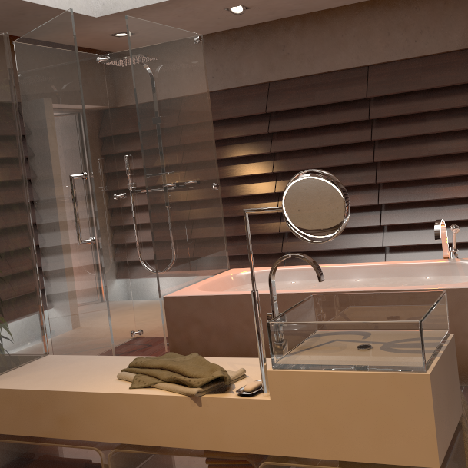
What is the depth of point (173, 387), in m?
2.054
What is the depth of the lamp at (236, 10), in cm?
550.5
